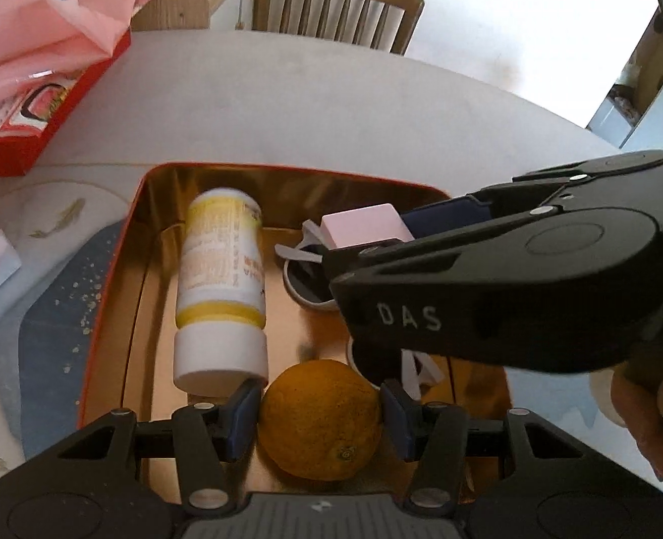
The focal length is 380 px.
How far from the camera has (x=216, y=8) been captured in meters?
0.475

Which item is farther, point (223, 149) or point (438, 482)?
point (223, 149)

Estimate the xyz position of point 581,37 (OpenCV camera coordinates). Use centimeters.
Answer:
(86.4, -82.4, 90.5)

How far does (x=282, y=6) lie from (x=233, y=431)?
1102 mm

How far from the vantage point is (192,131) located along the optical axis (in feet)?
1.012

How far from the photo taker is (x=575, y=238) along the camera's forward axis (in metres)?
0.065

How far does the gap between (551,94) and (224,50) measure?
1252mm

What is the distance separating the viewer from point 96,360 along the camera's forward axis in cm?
12.9

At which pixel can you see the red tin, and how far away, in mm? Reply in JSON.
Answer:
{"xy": [111, 309], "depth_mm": 150}

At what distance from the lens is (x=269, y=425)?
132mm

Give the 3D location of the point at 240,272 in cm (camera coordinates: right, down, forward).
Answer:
(-4.3, 0.1, 17.7)

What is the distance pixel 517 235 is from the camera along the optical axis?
81 millimetres

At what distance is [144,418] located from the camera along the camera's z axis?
6.62 inches

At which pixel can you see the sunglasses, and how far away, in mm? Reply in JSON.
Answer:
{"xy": [303, 276], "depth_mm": 228}

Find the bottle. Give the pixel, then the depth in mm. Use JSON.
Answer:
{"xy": [220, 284], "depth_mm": 169}

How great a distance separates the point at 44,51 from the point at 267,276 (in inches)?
8.32

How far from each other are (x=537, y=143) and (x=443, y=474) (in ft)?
1.647

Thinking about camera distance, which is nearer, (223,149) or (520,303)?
(520,303)

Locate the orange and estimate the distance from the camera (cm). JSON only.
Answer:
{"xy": [321, 418], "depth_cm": 12.5}

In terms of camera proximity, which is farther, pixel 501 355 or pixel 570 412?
pixel 570 412

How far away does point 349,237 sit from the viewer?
0.187 m
